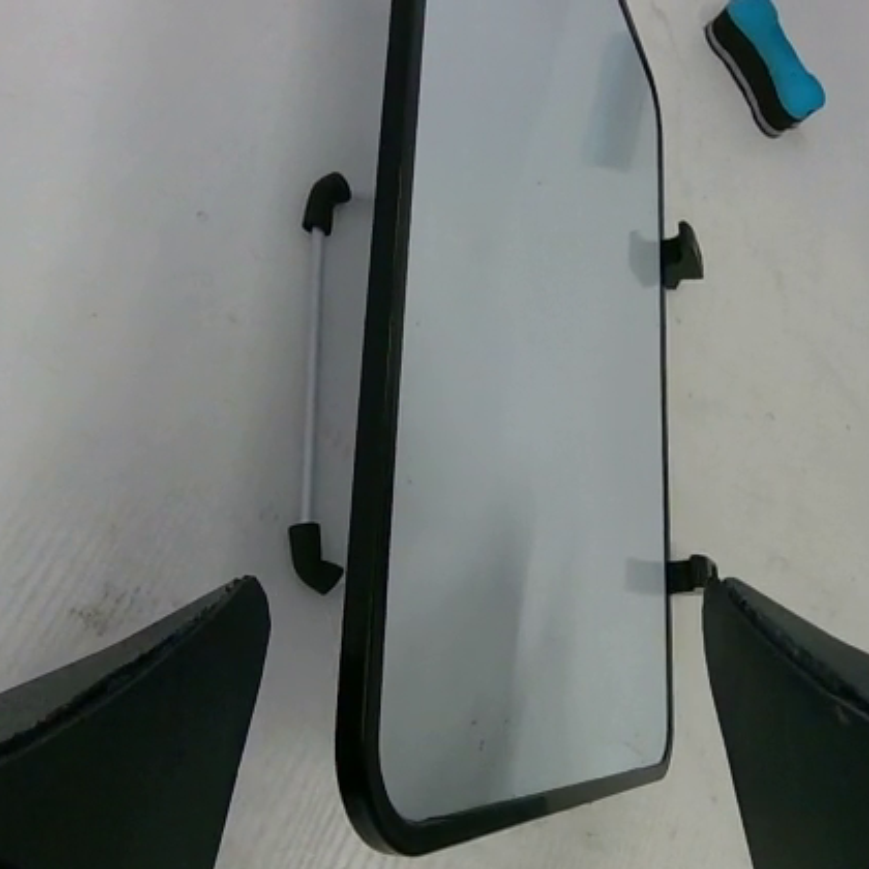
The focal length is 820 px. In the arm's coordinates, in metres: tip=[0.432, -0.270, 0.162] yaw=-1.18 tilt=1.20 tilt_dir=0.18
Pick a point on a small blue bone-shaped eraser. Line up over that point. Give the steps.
Small blue bone-shaped eraser: pixel (747, 36)
Spot straight below the gripper: (462, 606)
Offset right in the picture ≈ 0.201 m
Offset up in the picture ≈ 0.328 m
Picture right, in the arm's axes = (cos(yaw), sin(yaw)) = (cos(-1.18), sin(-1.18)) = (0.381, -0.925)
Picture up, in the arm's axes = (-sin(yaw), cos(yaw)) = (0.925, 0.381)
Move = offset right × picture right + offset up × picture up = 0.201 × (0.381, -0.925) + 0.328 × (0.925, 0.381) = (0.380, -0.061) m
New position = tip + move = (0.432, -0.270) + (0.380, -0.061) = (0.812, -0.331) m
Length of the move = √(0.380² + (-0.061)²) = 0.385 m
Already lined up (within 0.02 m)? 0.385 ≥ 0.02, so no
